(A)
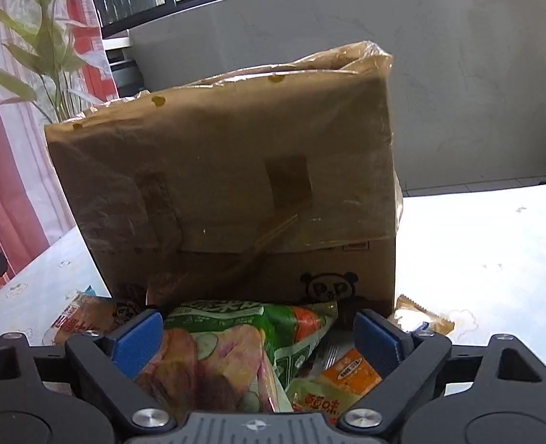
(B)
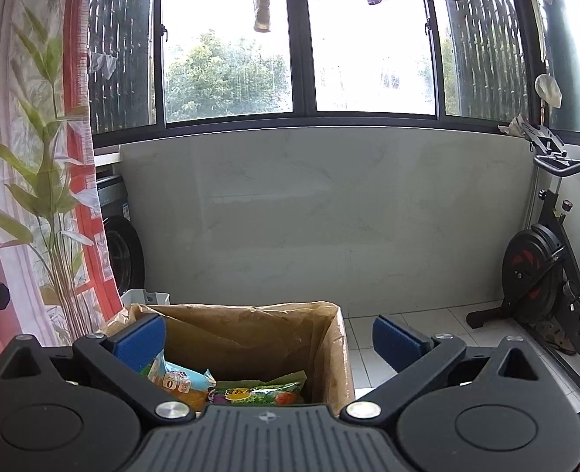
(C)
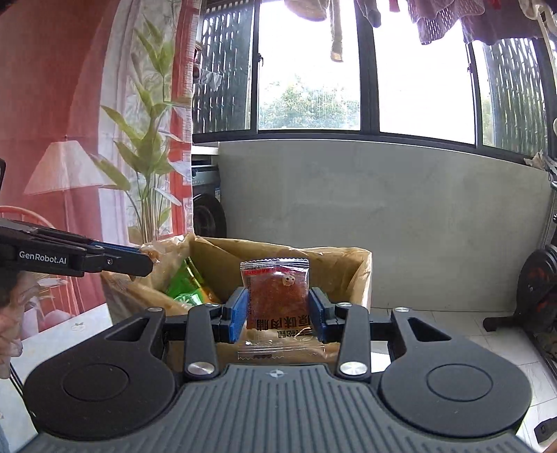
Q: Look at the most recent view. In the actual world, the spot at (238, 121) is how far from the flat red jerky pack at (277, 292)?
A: My estimate is 68.6 inches.
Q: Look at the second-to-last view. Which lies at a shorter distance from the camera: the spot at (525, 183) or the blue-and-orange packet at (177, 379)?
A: The blue-and-orange packet at (177, 379), by the look of it.
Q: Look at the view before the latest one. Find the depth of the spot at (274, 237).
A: Somewhere near 62.2 inches.
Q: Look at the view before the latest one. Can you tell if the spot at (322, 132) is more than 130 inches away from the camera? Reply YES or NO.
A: NO
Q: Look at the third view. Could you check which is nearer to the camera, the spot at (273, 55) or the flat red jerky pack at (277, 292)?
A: The flat red jerky pack at (277, 292) is the nearer one.
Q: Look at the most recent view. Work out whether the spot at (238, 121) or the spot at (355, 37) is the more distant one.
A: The spot at (238, 121) is farther.
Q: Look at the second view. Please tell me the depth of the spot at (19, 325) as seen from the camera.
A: Approximately 20.0 inches.
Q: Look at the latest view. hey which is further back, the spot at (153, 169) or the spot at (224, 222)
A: I'd go with the spot at (224, 222).
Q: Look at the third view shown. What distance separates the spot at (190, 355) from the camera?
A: Estimated at 2.4 inches.
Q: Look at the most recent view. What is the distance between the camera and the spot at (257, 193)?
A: Estimated at 61.8 inches.
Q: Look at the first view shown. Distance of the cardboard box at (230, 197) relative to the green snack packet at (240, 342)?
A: Looks like 4.3 inches.
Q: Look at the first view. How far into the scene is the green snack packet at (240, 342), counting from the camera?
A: It's 7.9 inches away.
